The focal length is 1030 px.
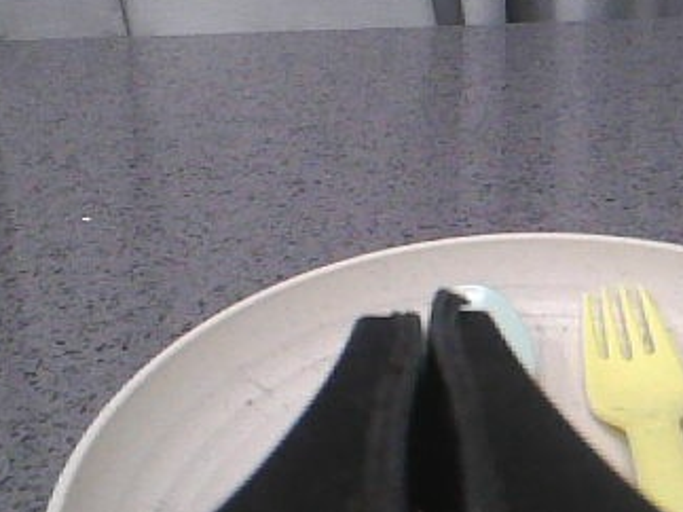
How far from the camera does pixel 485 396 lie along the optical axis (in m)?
0.099

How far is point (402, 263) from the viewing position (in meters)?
0.300

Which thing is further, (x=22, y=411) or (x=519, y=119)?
(x=519, y=119)

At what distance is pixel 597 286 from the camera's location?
29.7 cm

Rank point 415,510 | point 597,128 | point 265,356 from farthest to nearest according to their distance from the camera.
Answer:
1. point 597,128
2. point 265,356
3. point 415,510

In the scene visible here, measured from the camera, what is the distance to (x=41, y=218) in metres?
0.412

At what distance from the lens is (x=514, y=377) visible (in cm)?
10.3

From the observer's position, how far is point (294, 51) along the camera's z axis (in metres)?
0.602

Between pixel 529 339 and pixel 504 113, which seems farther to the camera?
pixel 504 113

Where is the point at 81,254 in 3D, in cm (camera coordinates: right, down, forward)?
(-9.2, -0.1, 38.0)

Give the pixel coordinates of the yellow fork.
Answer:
[648, 398]

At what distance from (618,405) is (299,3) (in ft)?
1.438

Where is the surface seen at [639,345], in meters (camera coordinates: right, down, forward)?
(0.080, 0.024, 0.277)

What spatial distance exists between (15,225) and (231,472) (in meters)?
0.193

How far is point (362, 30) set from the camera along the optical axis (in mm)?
638

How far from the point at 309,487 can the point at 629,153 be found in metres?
0.369

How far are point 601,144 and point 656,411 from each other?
8.04 inches

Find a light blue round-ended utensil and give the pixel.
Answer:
(504, 314)

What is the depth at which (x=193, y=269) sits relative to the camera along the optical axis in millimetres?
364
